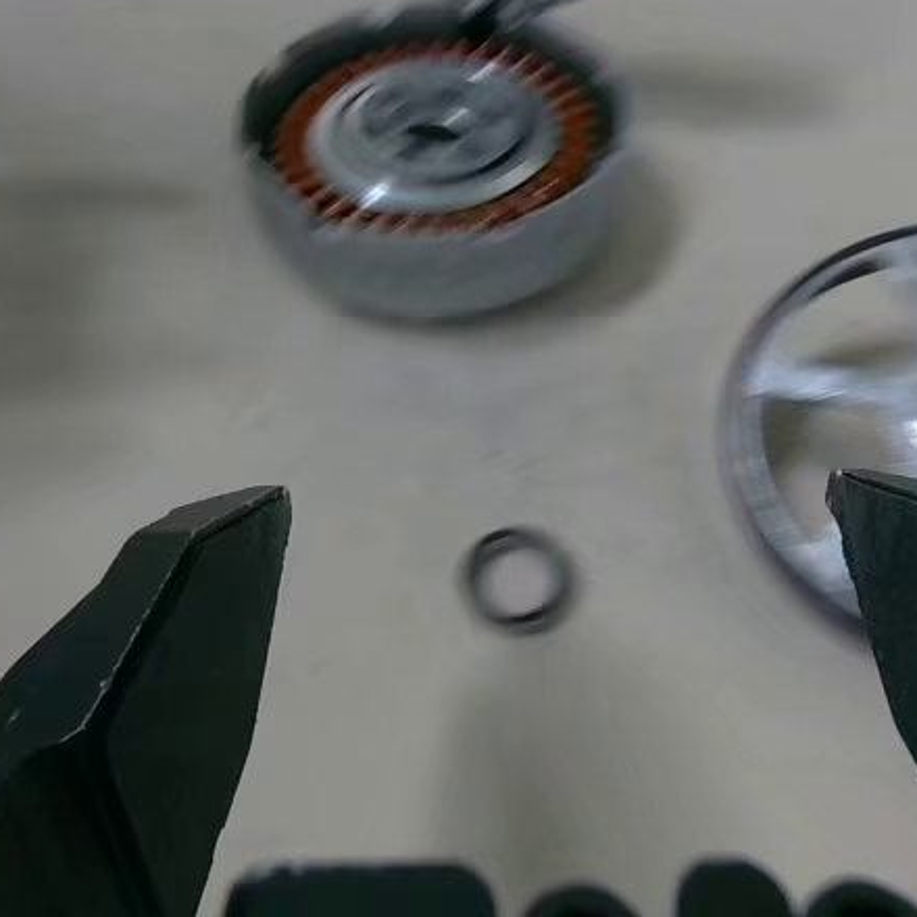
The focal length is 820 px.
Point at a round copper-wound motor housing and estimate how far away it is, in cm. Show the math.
Position in the image: (426, 251)
Edges: (246, 163), (615, 163)
Span in pixels = 615 - 246 = 369 px
True span ≈ 8.3 cm
Depth = focal length * true span / span in pixels = 820 * 8.3 / 369 = 18.4 cm
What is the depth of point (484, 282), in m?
0.178
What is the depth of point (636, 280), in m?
0.187
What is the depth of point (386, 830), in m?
0.121
